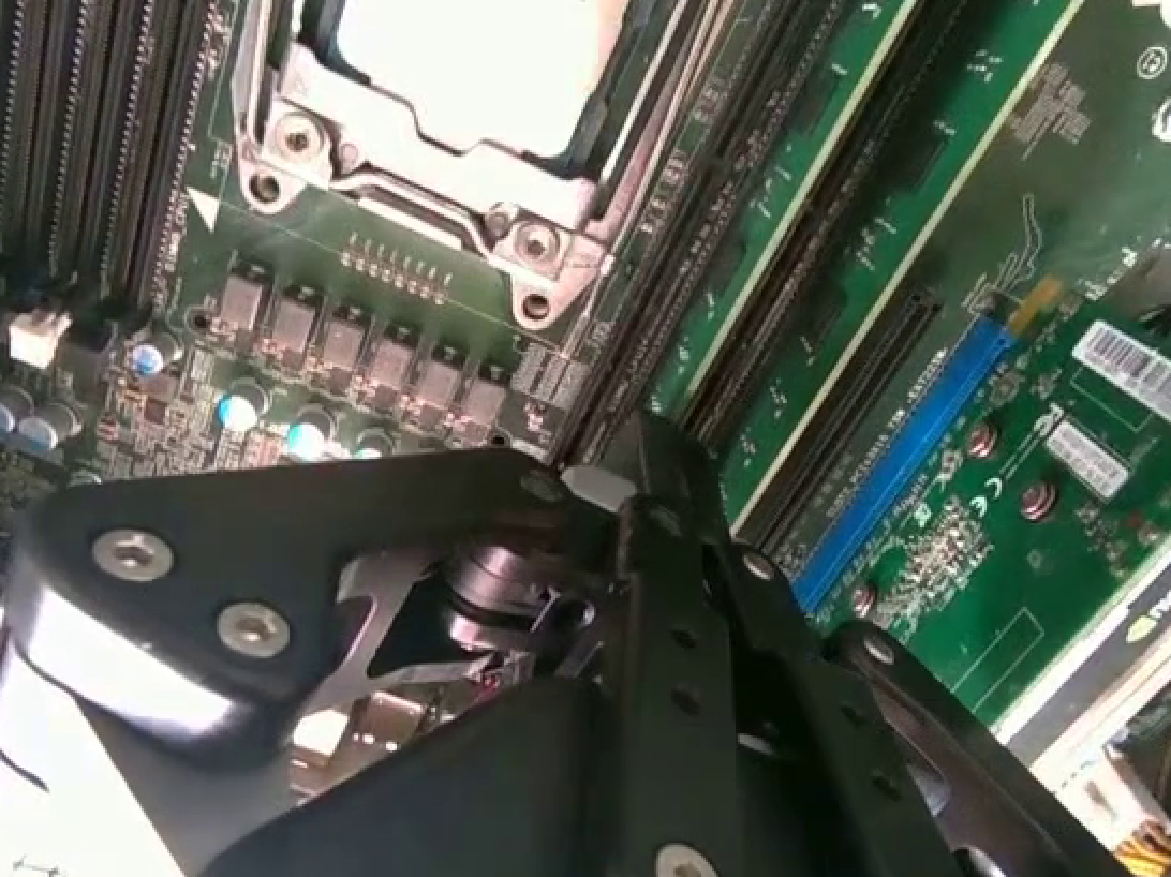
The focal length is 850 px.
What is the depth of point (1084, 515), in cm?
13.4
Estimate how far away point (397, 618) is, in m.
0.11
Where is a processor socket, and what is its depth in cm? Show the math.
Location: (492, 123)
Opposite edges: (239, 162), (659, 162)
Apparent span = 659 − 239 = 420 px
Real span ≈ 7.8 cm
Distance = focal length × real span / apparent span = 850 × 7.8 / 420 = 15.8 cm
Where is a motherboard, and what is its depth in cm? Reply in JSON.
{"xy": [938, 286], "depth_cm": 17.1}
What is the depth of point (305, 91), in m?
0.15
